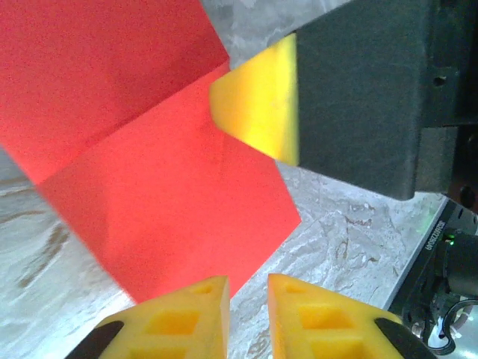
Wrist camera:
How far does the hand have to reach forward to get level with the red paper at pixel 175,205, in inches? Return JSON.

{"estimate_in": 1.4}

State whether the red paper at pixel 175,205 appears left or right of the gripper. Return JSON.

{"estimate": "left"}

